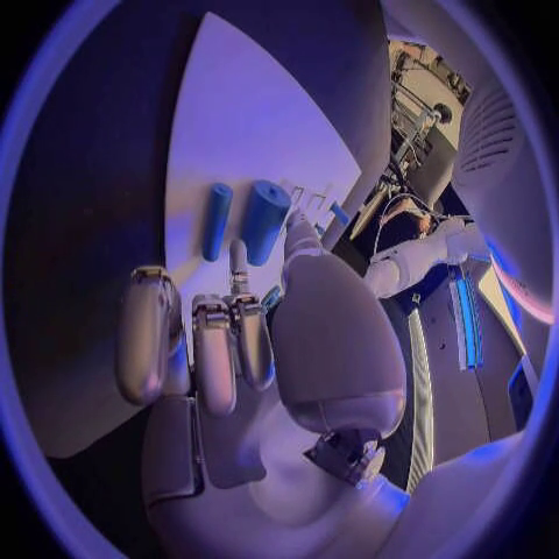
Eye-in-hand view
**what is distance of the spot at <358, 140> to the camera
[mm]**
about 197 mm

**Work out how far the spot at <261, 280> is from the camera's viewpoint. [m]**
about 0.279 m

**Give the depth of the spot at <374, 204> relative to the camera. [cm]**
about 144.9 cm

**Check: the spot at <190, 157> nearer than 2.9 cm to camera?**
no

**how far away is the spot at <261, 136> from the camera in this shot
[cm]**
about 9.5 cm

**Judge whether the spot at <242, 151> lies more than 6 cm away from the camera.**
yes

